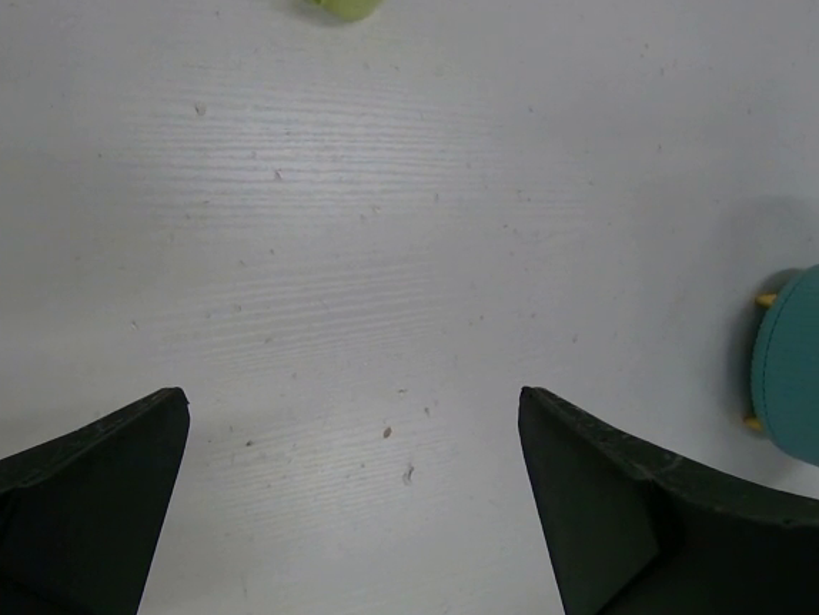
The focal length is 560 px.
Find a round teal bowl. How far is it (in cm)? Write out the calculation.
Pixel: (786, 363)
Endpoints: (786, 284), (786, 453)
Size in pixels = 453 - 284 = 169 px
Physical size ≈ 11.4 cm
Depth = focal length * physical size / size in pixels = 560 * 11.4 / 169 = 37.8 cm
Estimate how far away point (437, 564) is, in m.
0.309
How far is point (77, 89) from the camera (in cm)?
21.4
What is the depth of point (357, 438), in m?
0.280
